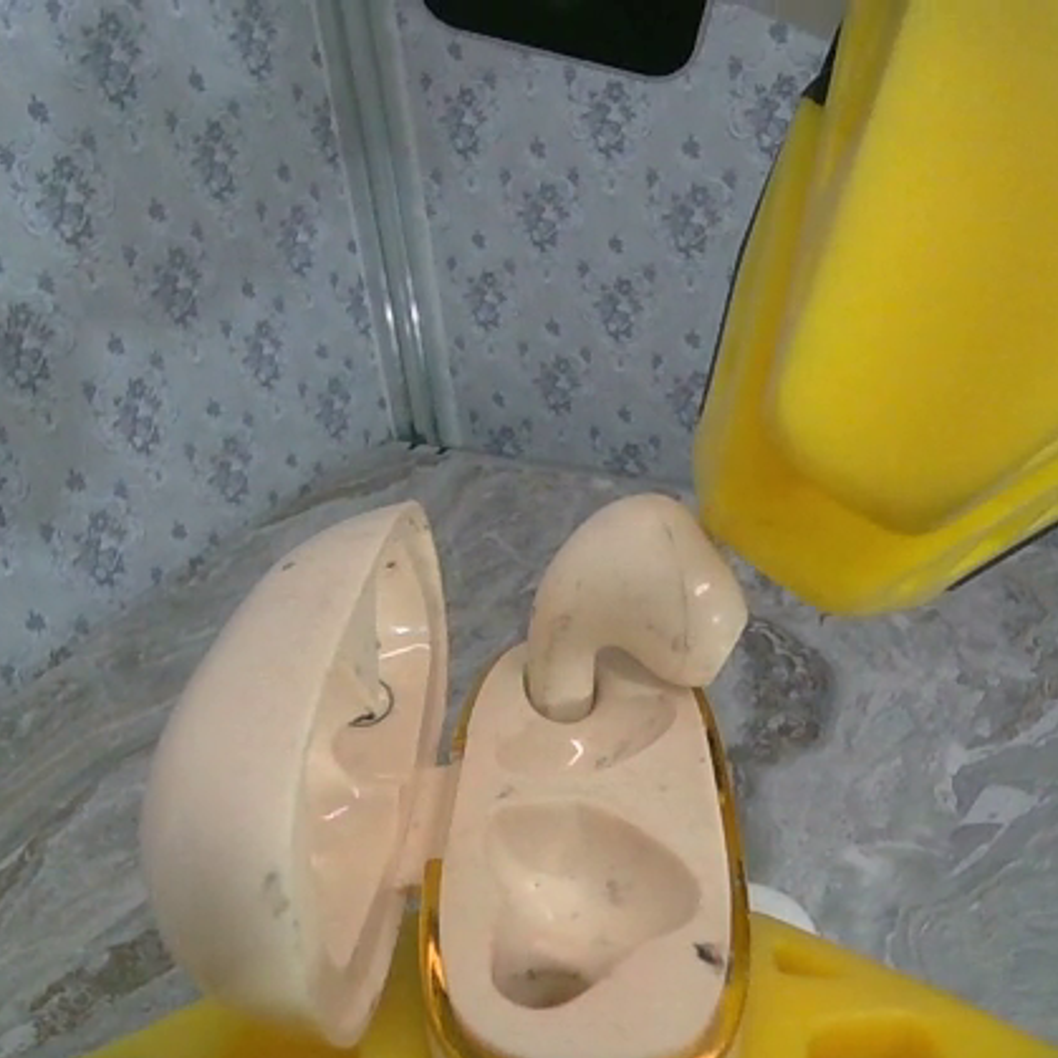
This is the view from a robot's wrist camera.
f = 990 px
Can you estimate how long the lid at (291, 806) is? Answer in centimetres. Number only.
Answer: 3.9
I'd like the distance from the camera to the earbud. Answer in centimetres. Number only.
Answer: 8.1
how far away is the lid at (291, 806) from the camera in this shot
Answer in centimetres. Number only.
Answer: 6.0
